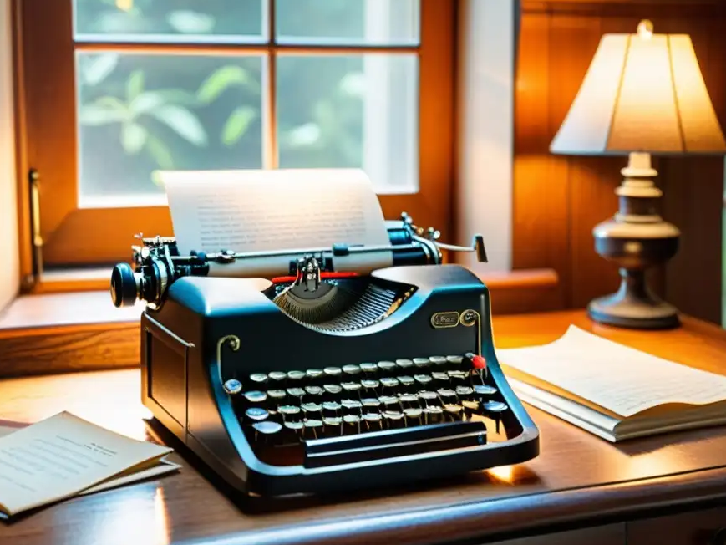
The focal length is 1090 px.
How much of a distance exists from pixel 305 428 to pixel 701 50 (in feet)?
4.17

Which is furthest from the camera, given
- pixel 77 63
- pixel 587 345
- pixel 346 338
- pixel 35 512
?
pixel 77 63

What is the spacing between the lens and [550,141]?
2053 millimetres

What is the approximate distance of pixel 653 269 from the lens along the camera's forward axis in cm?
213

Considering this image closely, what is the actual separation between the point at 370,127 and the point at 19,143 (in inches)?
27.0

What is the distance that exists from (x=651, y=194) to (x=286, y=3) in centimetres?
79

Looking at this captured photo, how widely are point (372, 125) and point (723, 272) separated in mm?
803

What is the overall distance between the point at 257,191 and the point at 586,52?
2.78 feet

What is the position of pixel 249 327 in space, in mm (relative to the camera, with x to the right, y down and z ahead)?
(-130, 63, 1251)

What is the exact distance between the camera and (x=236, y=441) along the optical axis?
45.3 inches

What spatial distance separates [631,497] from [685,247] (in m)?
1.10

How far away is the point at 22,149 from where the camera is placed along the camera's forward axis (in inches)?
77.2

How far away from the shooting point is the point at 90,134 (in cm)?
205

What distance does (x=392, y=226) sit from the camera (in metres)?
1.56

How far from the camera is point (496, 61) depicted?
2058 millimetres

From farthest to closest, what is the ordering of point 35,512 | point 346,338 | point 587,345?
point 587,345 > point 346,338 > point 35,512

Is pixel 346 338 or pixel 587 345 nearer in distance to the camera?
pixel 346 338

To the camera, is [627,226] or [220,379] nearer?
[220,379]

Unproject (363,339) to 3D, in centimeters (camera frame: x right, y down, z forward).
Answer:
(0, 8, 131)

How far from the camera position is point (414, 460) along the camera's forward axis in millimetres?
1158

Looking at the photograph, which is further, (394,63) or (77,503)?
(394,63)

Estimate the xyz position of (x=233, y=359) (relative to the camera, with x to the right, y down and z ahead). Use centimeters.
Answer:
(-15, 10, 125)

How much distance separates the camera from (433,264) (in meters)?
1.51
